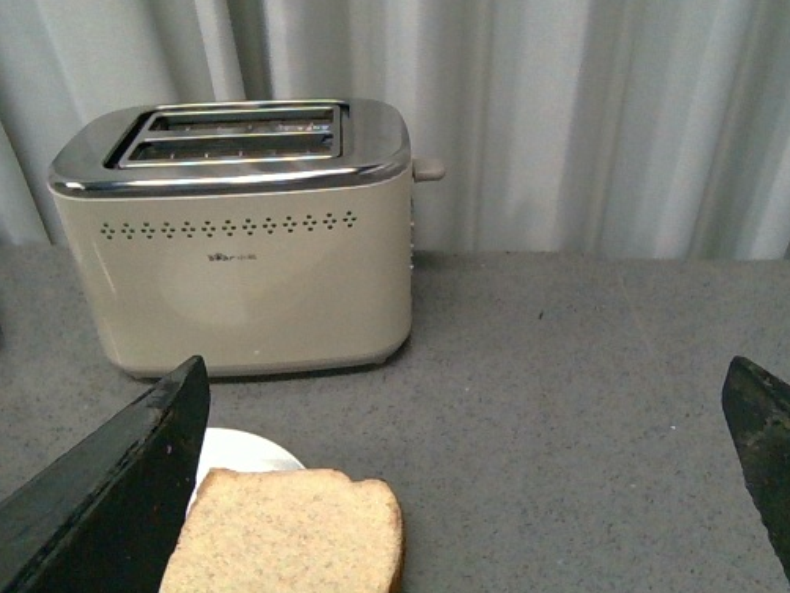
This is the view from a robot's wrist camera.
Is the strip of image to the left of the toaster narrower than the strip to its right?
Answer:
yes
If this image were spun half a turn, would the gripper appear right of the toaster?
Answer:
no
